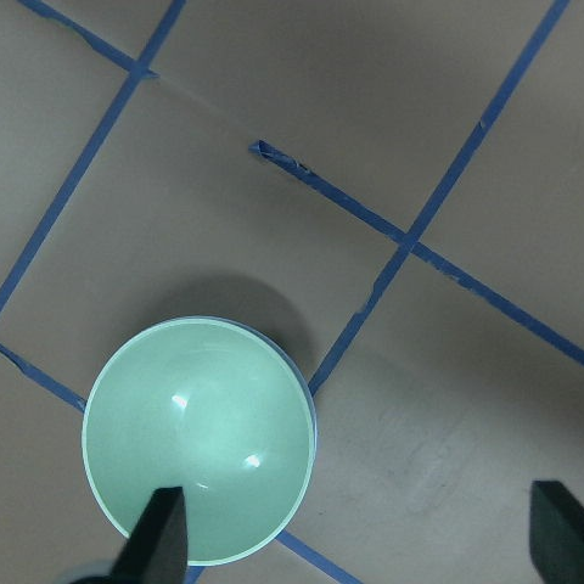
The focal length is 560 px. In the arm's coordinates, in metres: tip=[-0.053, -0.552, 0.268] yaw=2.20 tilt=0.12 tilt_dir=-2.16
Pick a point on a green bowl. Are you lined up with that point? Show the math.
Green bowl: pixel (198, 438)
Going straight down, the gripper lands at: (343, 368)
Gap right in the picture ≈ -0.109 m
Gap up in the picture ≈ -0.049 m
Picture right, in the arm's axes = (cos(yaw), sin(yaw)) = (cos(2.20), sin(2.20)) = (-0.589, 0.808)
Picture up, in the arm's axes = (-sin(yaw), cos(yaw)) = (-0.808, -0.589)
Move = gap right * picture right + gap up * picture up = -0.109 * (-0.589, 0.808) + (-0.049) * (-0.808, -0.589) = (0.104, -0.059) m
New position = tip + move = (-0.053, -0.552) + (0.104, -0.059) = (0.051, -0.611) m
Length of the move = sqrt(0.104^2 + (-0.059)^2) = 0.120 m
Lined up (within 0.02 m)? 0.120 >= 0.02, so no
